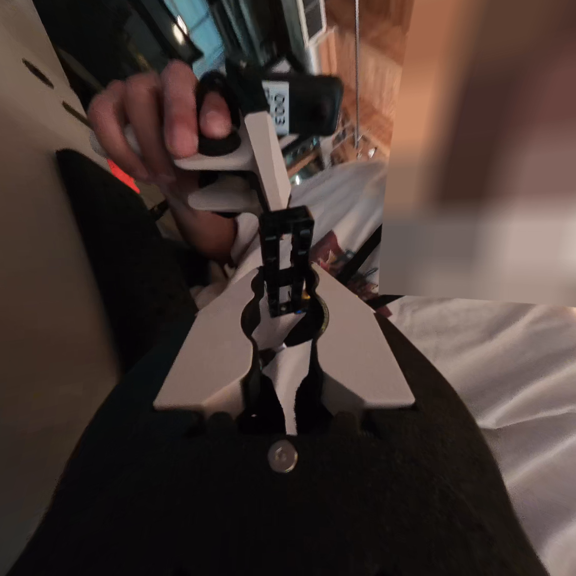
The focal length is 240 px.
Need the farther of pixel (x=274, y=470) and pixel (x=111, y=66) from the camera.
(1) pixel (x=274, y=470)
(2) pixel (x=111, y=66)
2

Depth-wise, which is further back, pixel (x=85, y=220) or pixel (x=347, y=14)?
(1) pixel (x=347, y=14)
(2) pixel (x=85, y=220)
1

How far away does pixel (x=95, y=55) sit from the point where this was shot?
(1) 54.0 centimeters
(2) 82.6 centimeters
2

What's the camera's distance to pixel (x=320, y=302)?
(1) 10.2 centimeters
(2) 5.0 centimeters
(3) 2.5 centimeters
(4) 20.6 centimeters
1

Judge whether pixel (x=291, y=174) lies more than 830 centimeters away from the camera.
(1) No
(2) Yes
1

